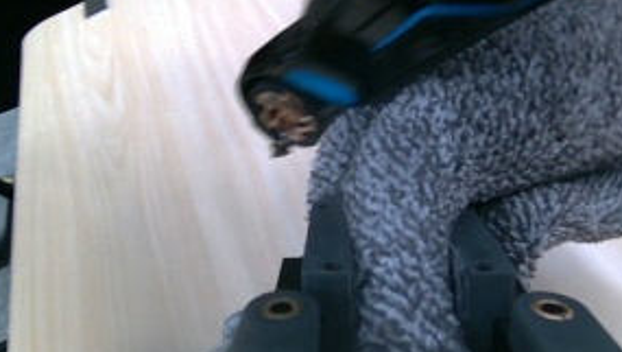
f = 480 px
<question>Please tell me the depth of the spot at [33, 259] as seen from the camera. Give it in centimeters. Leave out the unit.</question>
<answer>27.4</answer>
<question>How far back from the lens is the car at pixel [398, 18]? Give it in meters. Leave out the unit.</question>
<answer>0.090</answer>
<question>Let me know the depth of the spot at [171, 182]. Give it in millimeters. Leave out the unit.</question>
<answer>277</answer>
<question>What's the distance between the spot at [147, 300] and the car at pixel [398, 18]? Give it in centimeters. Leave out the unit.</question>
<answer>19.2</answer>
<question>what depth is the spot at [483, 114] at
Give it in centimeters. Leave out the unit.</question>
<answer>8.5</answer>
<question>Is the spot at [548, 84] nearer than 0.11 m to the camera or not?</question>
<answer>yes</answer>
